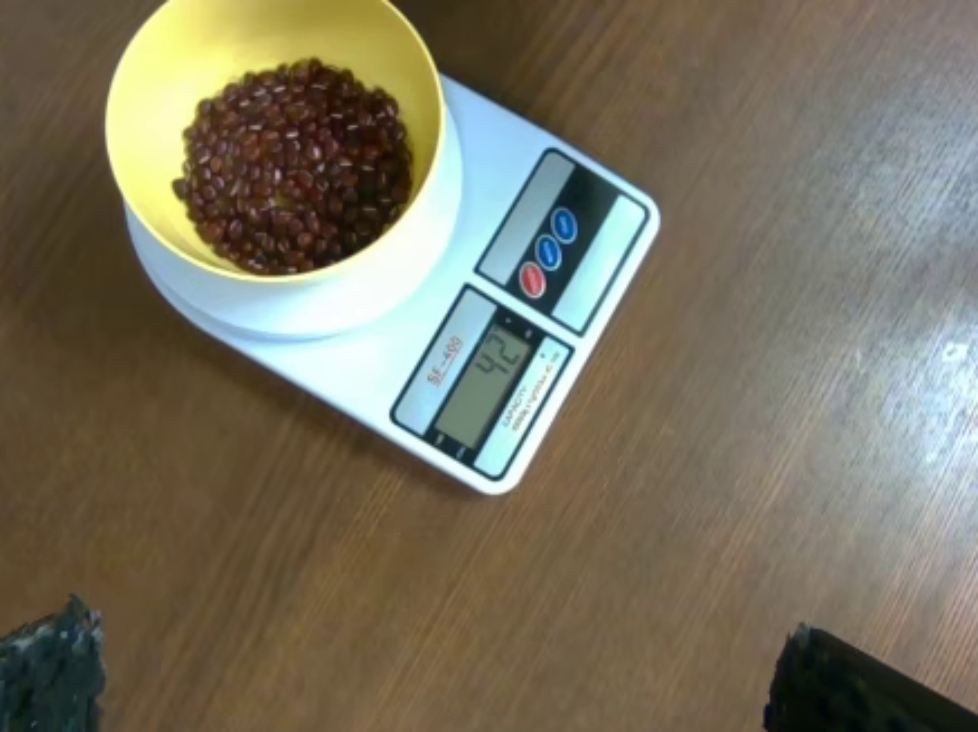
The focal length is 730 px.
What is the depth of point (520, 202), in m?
0.320
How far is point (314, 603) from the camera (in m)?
0.317
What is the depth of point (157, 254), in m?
0.297
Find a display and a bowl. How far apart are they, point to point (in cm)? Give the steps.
Display: pixel (495, 368), depth ≈ 31.3 cm
Bowl: pixel (207, 41), depth ≈ 28.0 cm
Gap across the image ≈ 16.9 cm
Depth gap = 31.3 - 28.0 = 3.3 cm
Straight-line distance = sqrt(gap across the image^2 + depth gap^2) = sqrt(16.9^2 + 3.3^2) = 17.2 cm
